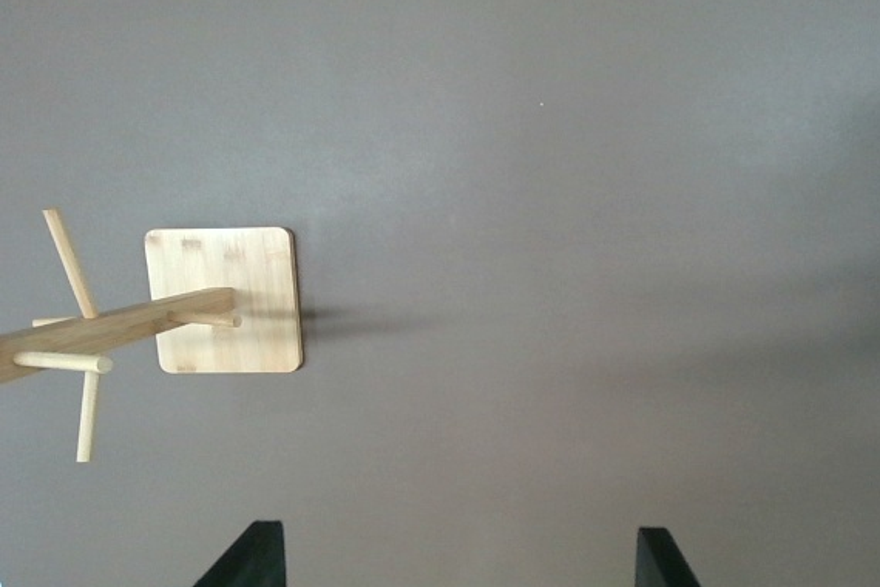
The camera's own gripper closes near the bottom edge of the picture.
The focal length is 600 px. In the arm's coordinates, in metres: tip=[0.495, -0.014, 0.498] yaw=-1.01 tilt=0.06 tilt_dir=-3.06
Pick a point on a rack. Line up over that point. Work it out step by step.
Rack: pixel (118, 329)
Spot straight below the gripper: (503, 324)
Offset right in the picture: about -0.284 m
Offset up in the picture: about 0.031 m
Picture right, in the arm's axes = (cos(yaw), sin(yaw)) = (cos(-1.01), sin(-1.01)) = (0.532, -0.847)
Picture up, in the arm's axes = (-sin(yaw), cos(yaw)) = (0.847, 0.532)
Move = offset right * picture right + offset up * picture up = -0.284 * (0.532, -0.847) + 0.031 * (0.847, 0.532) = (-0.125, 0.257) m
Goal = tip + move = (0.495, -0.014) + (-0.125, 0.257) = (0.370, 0.243) m
Length of the move = sqrt((-0.125)^2 + 0.257^2) = 0.286 m
Already lined up (within 0.02 m)? 0.286 >= 0.02, so no
